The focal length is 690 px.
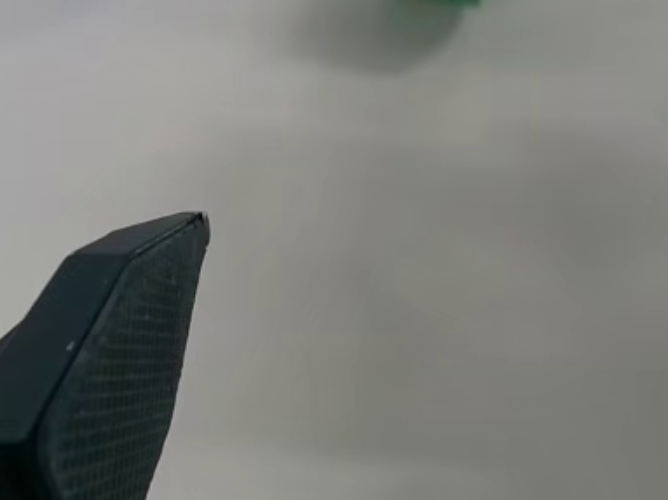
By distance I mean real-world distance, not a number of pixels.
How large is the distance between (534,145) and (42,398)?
5.26 inches

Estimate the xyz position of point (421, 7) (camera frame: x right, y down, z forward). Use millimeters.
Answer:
(25, -69, 190)

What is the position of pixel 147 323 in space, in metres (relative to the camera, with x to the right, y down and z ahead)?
(-0.020, 0.008, 0.079)

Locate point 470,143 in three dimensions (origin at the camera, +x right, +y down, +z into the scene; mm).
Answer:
(34, -26, 168)

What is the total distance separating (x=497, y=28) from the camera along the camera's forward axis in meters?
0.185

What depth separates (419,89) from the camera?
0.177 metres

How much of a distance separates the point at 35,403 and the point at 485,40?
0.156 metres

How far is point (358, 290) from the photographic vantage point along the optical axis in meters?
0.146

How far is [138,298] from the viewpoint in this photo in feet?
0.251

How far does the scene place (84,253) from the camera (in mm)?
78

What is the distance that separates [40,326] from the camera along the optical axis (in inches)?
2.68

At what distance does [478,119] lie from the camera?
171mm

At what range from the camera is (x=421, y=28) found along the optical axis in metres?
0.187

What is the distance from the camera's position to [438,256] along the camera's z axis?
0.151 m
